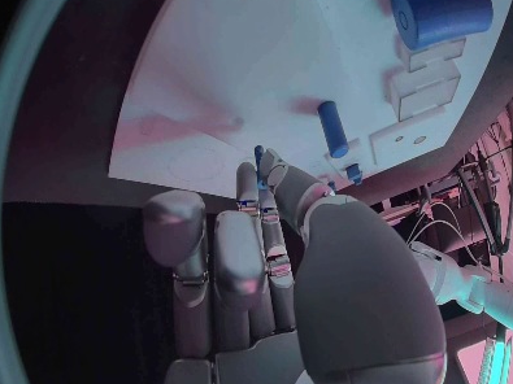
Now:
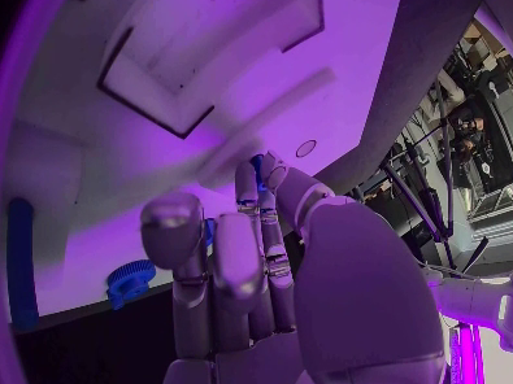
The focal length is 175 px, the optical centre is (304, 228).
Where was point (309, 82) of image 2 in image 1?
[434, 111]
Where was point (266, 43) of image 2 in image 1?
[433, 102]
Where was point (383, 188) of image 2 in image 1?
[451, 196]
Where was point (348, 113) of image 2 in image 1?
[444, 126]
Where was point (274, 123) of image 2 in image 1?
[415, 125]
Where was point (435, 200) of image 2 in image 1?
[497, 214]
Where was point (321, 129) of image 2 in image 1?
[430, 132]
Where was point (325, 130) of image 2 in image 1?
[431, 133]
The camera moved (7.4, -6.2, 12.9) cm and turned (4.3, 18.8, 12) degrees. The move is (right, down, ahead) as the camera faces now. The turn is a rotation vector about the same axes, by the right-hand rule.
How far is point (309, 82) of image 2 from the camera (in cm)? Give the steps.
In image 1: (434, 111)
Lens distortion: too large to triangulate
Estimated depth ~ 9.5 cm
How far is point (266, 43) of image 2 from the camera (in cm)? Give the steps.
In image 1: (433, 102)
Lens distortion: too large to triangulate
Estimated depth ~ 5.0 cm
